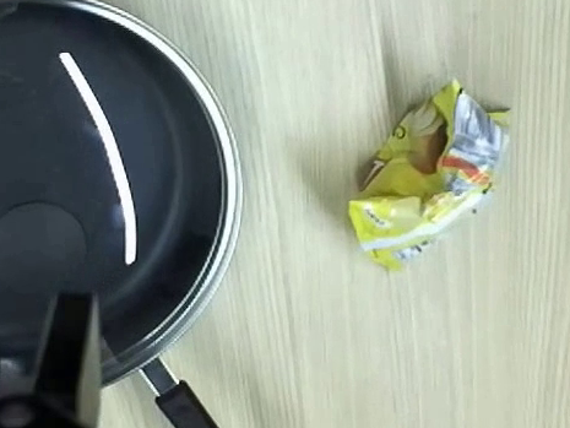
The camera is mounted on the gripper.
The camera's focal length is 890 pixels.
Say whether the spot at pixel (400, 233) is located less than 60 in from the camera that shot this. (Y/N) Y.
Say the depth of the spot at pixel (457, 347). About 31.0 in.
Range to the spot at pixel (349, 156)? That's 26.8 in.
